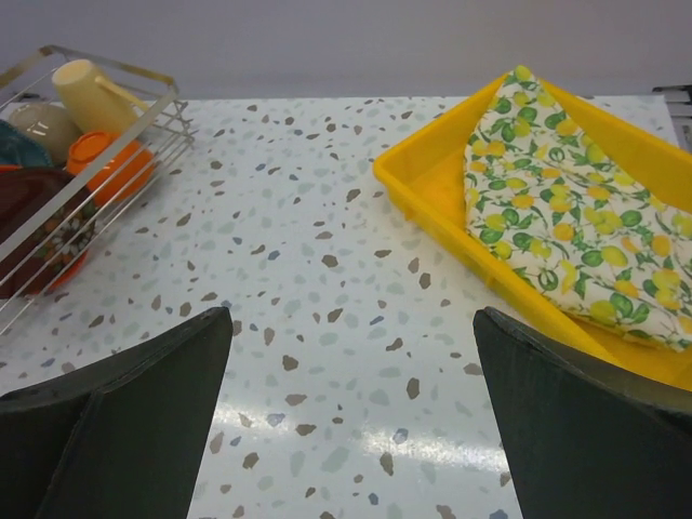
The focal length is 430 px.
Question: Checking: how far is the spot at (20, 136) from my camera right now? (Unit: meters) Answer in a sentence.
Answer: The spot at (20, 136) has a depth from the camera of 0.506 m.

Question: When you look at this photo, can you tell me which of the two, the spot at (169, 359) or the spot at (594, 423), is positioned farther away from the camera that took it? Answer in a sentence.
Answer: Of the spot at (169, 359) and the spot at (594, 423), the more remote from the camera is the spot at (169, 359).

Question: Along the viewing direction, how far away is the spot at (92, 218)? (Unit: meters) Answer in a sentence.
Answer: The spot at (92, 218) lies at roughly 0.527 m from the camera.

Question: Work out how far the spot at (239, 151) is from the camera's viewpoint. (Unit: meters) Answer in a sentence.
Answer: The distance from the camera to the spot at (239, 151) is 0.626 m.

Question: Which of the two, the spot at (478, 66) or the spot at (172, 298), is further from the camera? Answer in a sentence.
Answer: Ranking the spot at (478, 66) and the spot at (172, 298) by depth, the farther comes out as the spot at (478, 66).

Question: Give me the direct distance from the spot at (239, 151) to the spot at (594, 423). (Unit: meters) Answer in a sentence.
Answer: The spot at (239, 151) and the spot at (594, 423) are 0.622 m apart.

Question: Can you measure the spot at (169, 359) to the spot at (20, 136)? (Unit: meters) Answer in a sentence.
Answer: The actual distance between the spot at (169, 359) and the spot at (20, 136) is close to 0.569 m.

